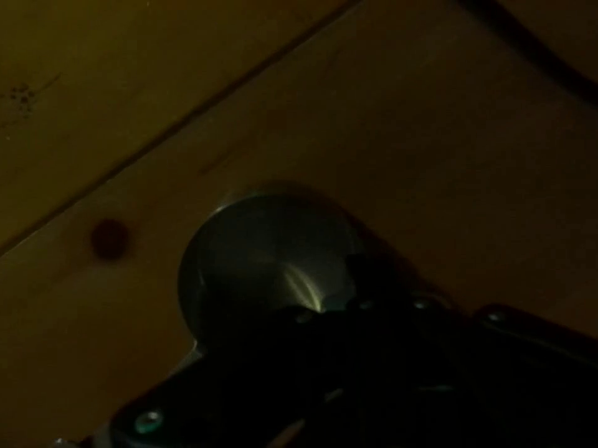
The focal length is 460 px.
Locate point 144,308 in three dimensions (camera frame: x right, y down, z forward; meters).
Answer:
(-0.067, 0.037, 0.197)

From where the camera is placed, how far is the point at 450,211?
191mm

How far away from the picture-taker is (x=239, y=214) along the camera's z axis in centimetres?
17.2

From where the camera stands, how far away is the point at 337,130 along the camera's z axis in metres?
0.182

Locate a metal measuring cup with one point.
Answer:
(249, 255)

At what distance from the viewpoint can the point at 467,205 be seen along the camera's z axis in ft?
0.626

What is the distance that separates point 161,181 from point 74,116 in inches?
1.59

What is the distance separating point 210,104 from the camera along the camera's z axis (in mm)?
178

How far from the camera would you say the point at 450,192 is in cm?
18.9

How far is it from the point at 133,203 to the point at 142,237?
15 millimetres

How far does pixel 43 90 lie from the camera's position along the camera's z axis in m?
0.173

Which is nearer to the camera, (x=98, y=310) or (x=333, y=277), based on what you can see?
(x=333, y=277)

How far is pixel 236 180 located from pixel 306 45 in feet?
0.192

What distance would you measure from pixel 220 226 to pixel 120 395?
0.100 metres

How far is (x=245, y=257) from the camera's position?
172 millimetres

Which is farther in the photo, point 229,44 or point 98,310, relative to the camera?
point 98,310

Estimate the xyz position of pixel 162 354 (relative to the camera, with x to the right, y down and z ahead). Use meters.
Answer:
(-0.061, 0.059, 0.203)
